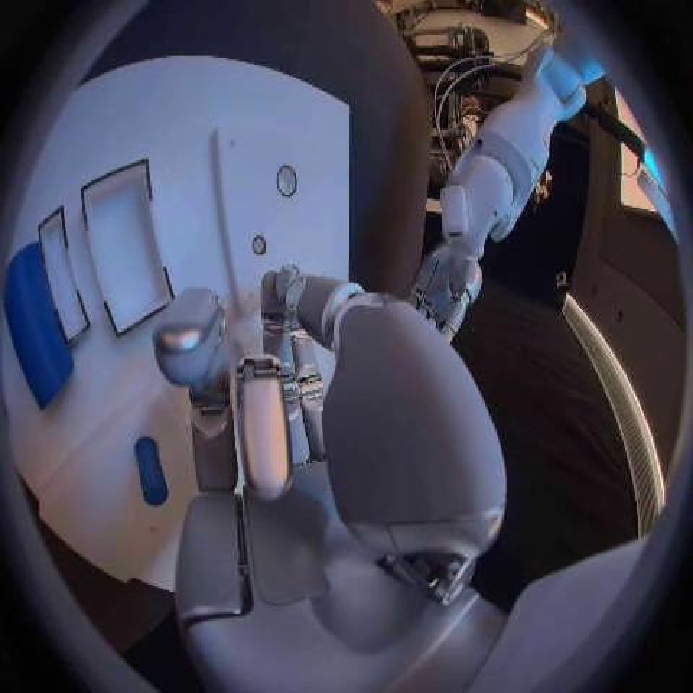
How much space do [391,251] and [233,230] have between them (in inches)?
12.54

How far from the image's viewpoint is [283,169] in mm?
131

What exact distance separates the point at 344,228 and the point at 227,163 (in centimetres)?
15.1

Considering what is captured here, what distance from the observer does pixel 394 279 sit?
0.41 m

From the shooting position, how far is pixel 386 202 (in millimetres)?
298

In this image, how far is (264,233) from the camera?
13.7 centimetres

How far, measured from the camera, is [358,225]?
0.819 feet

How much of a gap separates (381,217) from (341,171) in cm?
12.8

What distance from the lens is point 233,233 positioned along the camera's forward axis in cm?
11.5

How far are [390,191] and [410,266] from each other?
0.22 metres

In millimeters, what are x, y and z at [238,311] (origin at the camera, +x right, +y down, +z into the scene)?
(-82, -22, 141)

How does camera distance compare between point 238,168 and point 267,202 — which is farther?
point 267,202

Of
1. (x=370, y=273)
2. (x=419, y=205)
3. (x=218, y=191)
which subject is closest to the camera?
(x=218, y=191)

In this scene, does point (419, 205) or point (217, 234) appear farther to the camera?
point (419, 205)

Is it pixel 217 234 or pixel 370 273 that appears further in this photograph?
pixel 370 273

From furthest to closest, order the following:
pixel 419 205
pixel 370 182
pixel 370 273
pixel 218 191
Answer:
pixel 419 205, pixel 370 273, pixel 370 182, pixel 218 191

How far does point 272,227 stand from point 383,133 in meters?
0.25

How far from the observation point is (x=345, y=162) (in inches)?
7.48

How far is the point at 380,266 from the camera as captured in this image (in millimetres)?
338

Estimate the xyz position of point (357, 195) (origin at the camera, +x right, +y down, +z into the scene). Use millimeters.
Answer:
(19, -159, 228)

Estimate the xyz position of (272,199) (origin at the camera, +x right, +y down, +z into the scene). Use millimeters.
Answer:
(-56, -93, 132)

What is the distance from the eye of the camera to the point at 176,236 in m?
0.09

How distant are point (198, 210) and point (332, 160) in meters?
0.14
